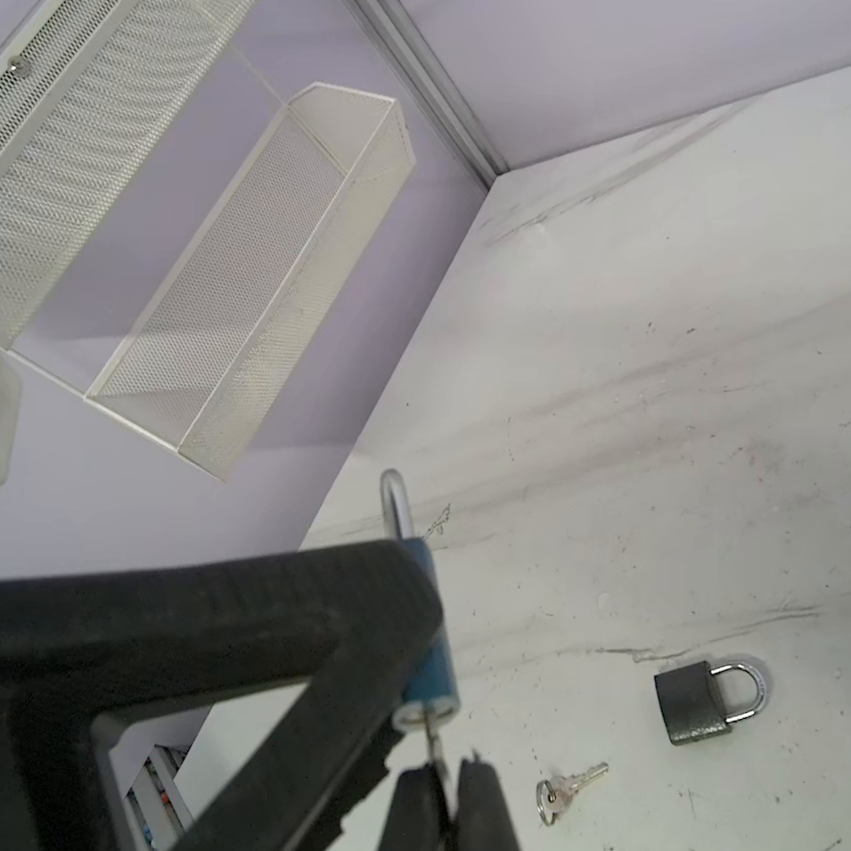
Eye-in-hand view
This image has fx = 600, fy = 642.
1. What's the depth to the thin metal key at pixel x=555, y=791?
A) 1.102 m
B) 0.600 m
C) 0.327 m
C
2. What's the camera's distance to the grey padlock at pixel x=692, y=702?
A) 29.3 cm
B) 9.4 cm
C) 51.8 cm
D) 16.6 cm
A
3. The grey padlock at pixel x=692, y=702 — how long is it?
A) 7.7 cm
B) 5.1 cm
B
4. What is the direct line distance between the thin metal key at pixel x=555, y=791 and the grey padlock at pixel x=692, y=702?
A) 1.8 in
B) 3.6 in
B
